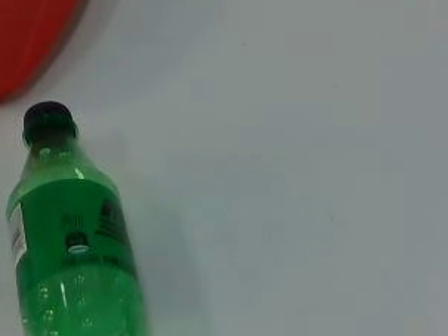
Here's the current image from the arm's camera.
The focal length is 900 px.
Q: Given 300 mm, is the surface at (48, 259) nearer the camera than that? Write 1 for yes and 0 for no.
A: 0
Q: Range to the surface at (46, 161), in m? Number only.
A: 0.487
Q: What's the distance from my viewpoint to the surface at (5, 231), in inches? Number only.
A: 20.5
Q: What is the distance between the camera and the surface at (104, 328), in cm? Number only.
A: 39.0
